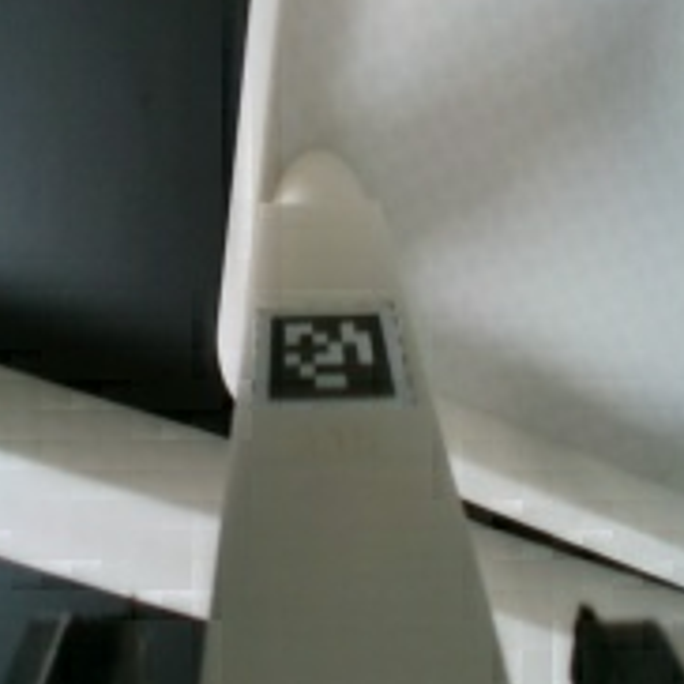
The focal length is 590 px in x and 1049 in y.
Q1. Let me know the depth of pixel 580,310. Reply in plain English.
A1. The distance from the camera to pixel 580,310 is 19.1 cm.

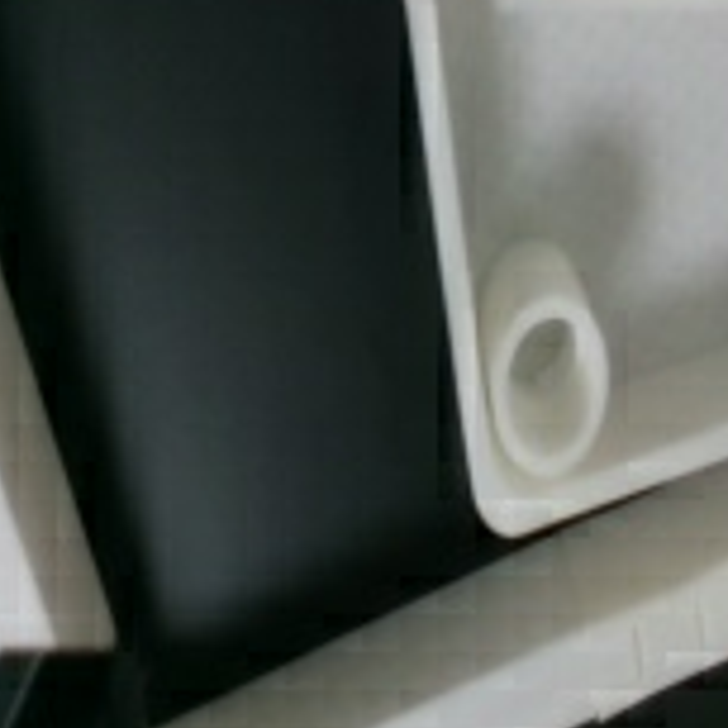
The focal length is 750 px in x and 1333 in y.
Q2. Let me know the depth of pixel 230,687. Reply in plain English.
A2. The distance from the camera to pixel 230,687 is 27.1 cm.

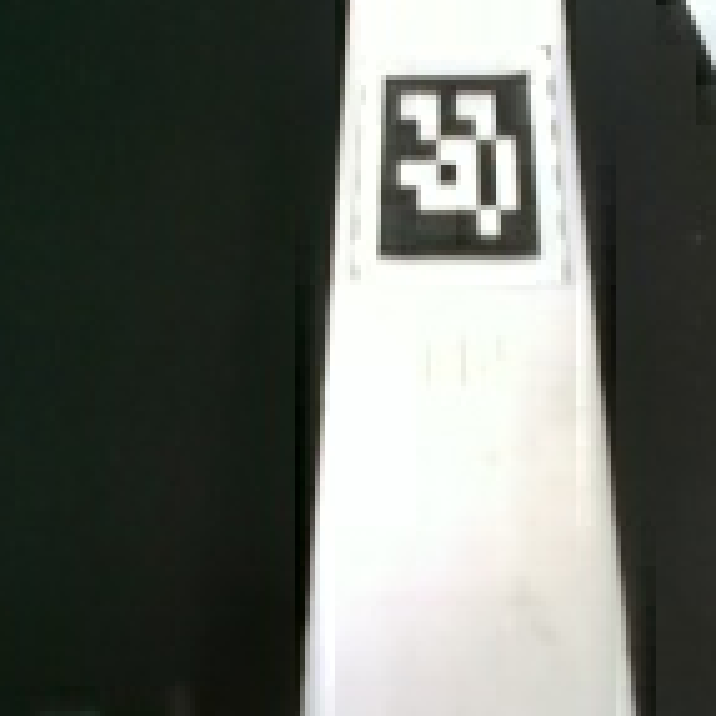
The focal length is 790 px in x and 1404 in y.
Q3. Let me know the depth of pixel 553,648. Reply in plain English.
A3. The distance from the camera to pixel 553,648 is 7.4 cm.

